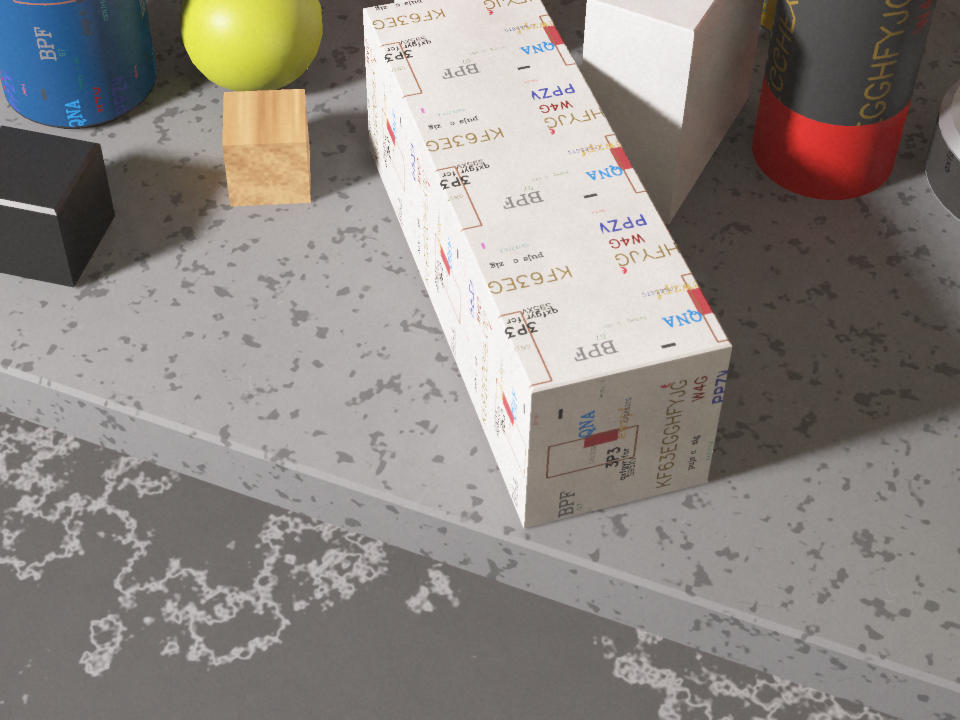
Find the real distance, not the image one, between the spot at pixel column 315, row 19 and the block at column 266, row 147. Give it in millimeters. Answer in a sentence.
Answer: My estimate is 78 millimeters.
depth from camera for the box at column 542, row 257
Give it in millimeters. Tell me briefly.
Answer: Looks like 571 millimeters.
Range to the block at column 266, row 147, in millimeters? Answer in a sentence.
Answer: That's 671 millimeters.
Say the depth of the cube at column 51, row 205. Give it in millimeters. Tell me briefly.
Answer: Roughly 632 millimeters from the viewpoint.
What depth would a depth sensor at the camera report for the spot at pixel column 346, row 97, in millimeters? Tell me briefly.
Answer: Somewhere near 739 millimeters.
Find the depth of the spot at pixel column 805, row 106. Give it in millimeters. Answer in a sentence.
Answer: The depth is 670 millimeters.
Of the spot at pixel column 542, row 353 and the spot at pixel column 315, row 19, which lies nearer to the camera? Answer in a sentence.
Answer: The spot at pixel column 542, row 353 is closer to the camera.
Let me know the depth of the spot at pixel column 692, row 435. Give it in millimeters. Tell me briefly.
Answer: 577 millimeters, roughly.
